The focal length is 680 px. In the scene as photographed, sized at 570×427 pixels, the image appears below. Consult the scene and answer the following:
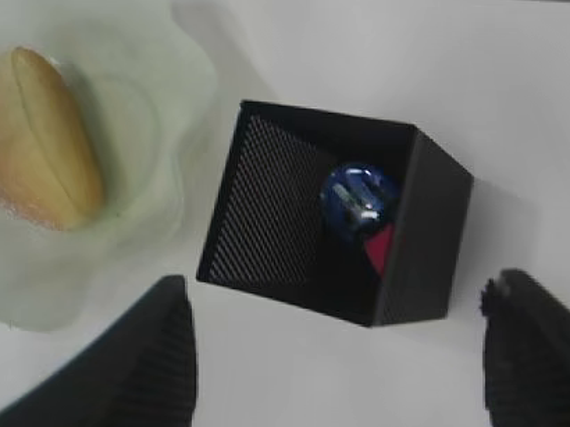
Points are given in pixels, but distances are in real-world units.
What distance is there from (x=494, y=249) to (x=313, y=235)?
88mm

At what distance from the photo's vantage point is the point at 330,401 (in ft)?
1.129

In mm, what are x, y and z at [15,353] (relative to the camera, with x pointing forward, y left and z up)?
(437, 160, -83)

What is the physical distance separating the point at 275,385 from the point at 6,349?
18.3 centimetres

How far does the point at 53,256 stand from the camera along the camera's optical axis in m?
0.422

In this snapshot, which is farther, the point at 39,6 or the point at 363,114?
the point at 39,6

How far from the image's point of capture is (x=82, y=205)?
39.2 cm

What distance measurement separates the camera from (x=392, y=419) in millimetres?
329

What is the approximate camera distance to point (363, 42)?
36.2 centimetres

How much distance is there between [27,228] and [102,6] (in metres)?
0.143

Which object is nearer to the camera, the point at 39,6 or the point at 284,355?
the point at 284,355

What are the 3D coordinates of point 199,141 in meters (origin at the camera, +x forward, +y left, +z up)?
(0.386, 0.048, 0.041)

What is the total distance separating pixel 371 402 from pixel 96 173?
0.660 ft

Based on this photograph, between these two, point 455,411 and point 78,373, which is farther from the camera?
point 455,411

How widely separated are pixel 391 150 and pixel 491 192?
7.1 cm

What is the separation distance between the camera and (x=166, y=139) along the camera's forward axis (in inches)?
16.28

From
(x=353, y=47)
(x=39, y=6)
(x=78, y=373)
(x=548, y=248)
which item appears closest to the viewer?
(x=78, y=373)

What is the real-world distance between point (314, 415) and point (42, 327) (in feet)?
0.464

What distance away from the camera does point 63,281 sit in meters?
0.392

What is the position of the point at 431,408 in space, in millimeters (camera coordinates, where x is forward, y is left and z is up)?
(322, -68, -89)

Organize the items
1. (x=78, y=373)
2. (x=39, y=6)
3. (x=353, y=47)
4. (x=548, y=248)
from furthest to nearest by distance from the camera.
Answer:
(x=39, y=6), (x=353, y=47), (x=548, y=248), (x=78, y=373)

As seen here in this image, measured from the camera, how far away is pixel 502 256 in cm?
31.4

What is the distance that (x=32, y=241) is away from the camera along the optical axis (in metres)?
0.433
